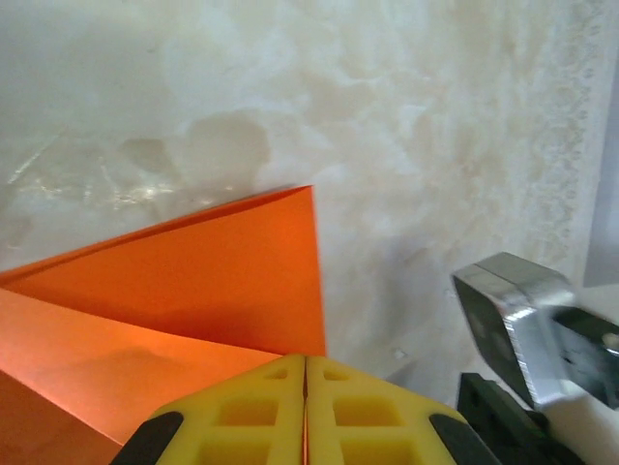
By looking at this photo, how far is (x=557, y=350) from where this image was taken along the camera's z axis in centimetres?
10.9

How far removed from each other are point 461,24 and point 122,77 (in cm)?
16.6

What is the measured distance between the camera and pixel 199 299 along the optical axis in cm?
9.7

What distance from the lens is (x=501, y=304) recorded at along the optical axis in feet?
0.373

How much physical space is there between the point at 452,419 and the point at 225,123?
0.082 meters

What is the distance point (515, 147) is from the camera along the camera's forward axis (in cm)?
25.5

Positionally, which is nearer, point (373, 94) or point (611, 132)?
point (373, 94)

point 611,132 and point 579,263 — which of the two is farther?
point 611,132

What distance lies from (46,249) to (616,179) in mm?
688

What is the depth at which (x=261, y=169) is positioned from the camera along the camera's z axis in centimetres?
10.8

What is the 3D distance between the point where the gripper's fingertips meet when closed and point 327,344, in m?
0.047

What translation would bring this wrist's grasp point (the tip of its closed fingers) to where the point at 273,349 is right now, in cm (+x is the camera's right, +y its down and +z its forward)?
(-1.0, 0.1, 2.4)

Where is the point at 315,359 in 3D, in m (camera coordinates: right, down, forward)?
(0.003, 0.028, 0.087)

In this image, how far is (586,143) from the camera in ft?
1.381

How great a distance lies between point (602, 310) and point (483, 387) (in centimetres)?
8.1

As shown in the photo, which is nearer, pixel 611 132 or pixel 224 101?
pixel 224 101

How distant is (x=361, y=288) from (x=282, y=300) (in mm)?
43

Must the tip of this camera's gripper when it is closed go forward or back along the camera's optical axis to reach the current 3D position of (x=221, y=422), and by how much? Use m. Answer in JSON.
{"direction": "back", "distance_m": 0.025}

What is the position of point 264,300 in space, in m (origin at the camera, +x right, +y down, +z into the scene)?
(-0.011, 0.019, 0.112)

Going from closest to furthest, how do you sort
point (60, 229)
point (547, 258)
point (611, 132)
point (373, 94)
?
point (60, 229) < point (373, 94) < point (547, 258) < point (611, 132)

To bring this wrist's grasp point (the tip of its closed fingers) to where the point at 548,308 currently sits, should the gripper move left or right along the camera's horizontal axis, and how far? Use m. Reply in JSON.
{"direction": "right", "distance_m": 0.070}

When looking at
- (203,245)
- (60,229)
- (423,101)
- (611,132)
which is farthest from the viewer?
(611,132)

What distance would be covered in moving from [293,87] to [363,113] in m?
0.034

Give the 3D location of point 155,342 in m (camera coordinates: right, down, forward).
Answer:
(-0.035, 0.025, 0.089)

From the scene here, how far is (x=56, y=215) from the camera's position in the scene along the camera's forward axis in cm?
7.4

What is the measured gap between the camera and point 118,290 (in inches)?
3.25

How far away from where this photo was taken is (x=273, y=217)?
0.361 feet
